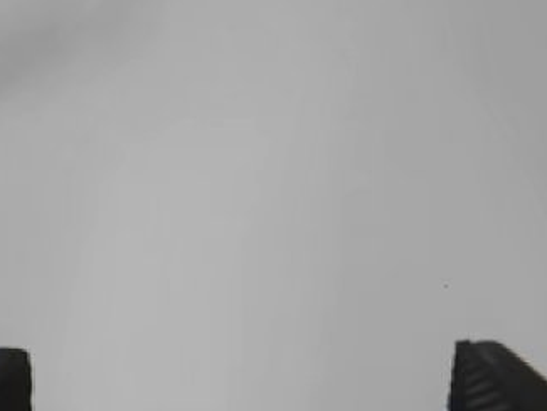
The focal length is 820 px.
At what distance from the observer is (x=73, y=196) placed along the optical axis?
0.428m

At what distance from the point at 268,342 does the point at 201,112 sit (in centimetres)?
15.0

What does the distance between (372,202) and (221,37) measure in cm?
14.8

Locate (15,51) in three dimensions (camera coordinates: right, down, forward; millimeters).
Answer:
(-151, -90, 487)

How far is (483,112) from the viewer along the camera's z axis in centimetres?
48.9

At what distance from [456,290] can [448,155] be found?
0.089 metres

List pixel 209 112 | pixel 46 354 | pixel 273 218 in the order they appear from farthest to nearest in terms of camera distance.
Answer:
pixel 209 112
pixel 273 218
pixel 46 354

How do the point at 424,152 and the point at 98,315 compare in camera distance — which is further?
the point at 424,152

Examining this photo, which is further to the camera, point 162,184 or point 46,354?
point 162,184

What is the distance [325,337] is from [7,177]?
18.6 centimetres

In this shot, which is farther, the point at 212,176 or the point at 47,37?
the point at 47,37

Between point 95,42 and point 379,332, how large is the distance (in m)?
0.246

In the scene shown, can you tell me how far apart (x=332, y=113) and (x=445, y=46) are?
96 millimetres

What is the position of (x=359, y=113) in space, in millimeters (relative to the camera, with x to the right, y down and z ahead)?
(49, -53, 480)

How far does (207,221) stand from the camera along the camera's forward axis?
0.425 meters

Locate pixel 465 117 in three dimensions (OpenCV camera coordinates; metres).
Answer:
(0.111, -0.051, 0.485)

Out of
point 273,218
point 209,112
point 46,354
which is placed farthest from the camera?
point 209,112

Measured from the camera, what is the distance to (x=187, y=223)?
424 mm

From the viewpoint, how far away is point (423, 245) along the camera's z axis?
427mm

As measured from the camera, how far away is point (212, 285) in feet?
1.318

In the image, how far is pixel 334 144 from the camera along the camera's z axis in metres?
0.464

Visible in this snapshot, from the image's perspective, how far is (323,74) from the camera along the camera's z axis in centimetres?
49.6

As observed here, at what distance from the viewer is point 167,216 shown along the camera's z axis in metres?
0.425
